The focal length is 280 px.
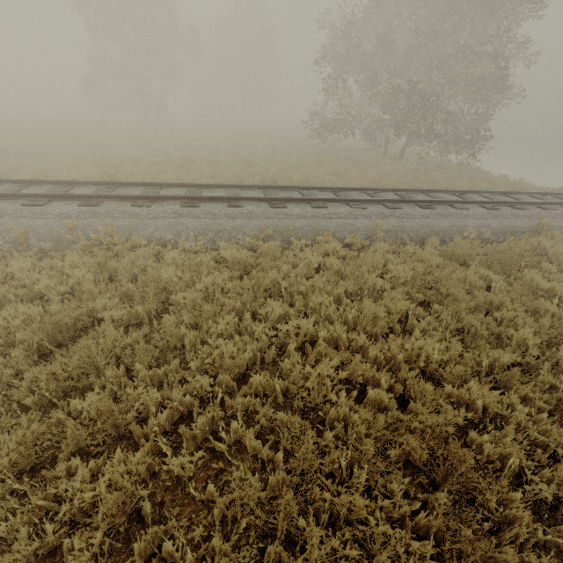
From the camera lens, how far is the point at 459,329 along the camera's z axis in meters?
5.66

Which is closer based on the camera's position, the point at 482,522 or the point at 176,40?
the point at 482,522

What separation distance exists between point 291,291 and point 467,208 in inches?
338

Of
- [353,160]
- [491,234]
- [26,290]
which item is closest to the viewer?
[26,290]

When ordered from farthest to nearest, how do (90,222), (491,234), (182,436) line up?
(491,234) > (90,222) > (182,436)

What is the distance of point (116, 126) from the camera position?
2608cm

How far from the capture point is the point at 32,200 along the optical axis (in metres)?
7.98

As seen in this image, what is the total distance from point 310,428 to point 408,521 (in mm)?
1258

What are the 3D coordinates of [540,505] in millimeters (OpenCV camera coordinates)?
(2899, 2506, 3150)

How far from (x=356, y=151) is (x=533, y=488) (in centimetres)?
2378

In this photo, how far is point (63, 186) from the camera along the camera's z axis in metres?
9.23

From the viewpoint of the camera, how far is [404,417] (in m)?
3.41

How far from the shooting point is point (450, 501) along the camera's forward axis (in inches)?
123

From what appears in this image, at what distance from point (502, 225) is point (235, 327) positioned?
33.3 ft

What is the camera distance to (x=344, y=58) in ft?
57.4

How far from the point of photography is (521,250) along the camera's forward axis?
8094 mm

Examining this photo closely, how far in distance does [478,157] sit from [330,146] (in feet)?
64.8

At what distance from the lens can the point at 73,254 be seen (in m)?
5.80

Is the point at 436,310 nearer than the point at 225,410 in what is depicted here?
No

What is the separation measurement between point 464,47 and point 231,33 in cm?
3441

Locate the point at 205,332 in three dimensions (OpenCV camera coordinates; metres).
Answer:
(-1.27, 0.86, 4.71)

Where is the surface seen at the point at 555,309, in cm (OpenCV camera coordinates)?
(550, 56, 565)

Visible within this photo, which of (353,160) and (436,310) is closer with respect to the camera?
(436,310)
